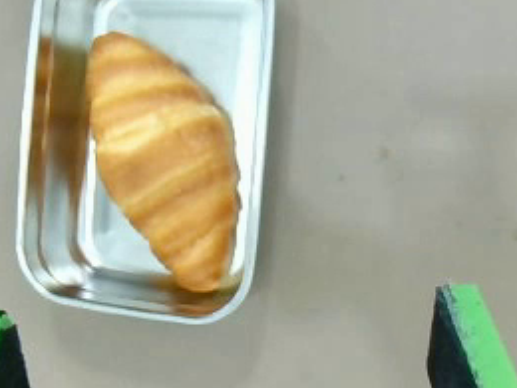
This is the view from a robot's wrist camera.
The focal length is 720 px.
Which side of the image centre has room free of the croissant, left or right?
Right
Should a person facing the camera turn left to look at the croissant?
No
